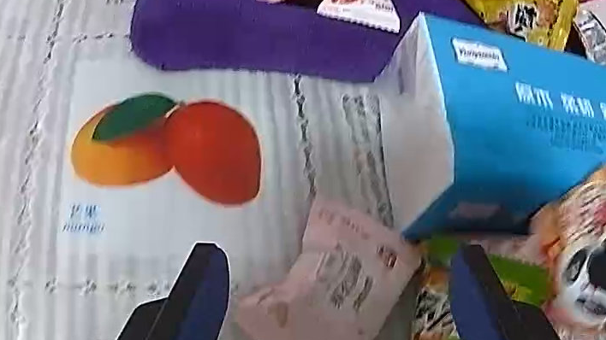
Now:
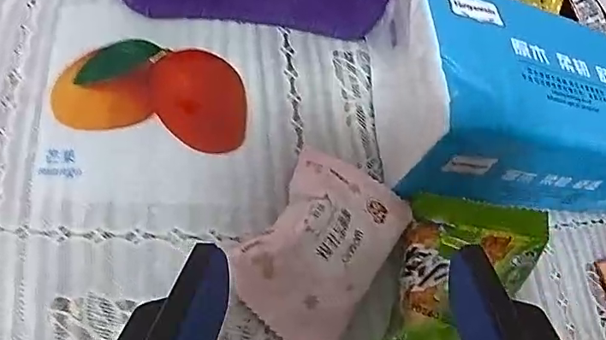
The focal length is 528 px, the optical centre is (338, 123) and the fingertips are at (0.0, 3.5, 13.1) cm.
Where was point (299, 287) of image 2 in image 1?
[313, 333]
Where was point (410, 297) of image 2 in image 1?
out of view
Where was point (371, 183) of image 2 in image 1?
[381, 229]
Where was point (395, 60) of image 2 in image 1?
[402, 106]
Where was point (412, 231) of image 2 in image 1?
[423, 274]
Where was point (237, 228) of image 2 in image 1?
[253, 277]
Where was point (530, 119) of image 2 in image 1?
[533, 163]
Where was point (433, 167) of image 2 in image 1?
[440, 212]
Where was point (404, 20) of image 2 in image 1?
[411, 67]
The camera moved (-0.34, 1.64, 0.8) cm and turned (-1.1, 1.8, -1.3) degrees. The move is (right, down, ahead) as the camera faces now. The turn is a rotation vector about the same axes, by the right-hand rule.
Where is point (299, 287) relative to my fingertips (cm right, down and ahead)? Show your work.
In image 1: (313, 333)
Lens distortion: too large to triangulate
Estimated depth ≈ 17.4 cm
Right of the camera ≈ -1.3 cm
Down from the camera ≈ 5.6 cm
From the fingertips = (right, down, depth) - fingertips = (-1.3, 5.6, 17.4) - (0.0, 3.5, 13.1) = (-1.3, 2.1, 4.3) cm
Is that point where the fingertips would close? no
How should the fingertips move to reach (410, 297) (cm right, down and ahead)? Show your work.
In image 1: out of view, so can't triangulate
Estimated depth ≈ 17.5 cm
Right of the camera ≈ 2.5 cm
Down from the camera ≈ 6.1 cm
From the fingertips = (right, down, depth) - fingertips = (2.5, 6.1, 17.5) - (0.0, 3.5, 13.1) = (2.5, 2.6, 4.4) cm
Is that point where the fingertips would close? no
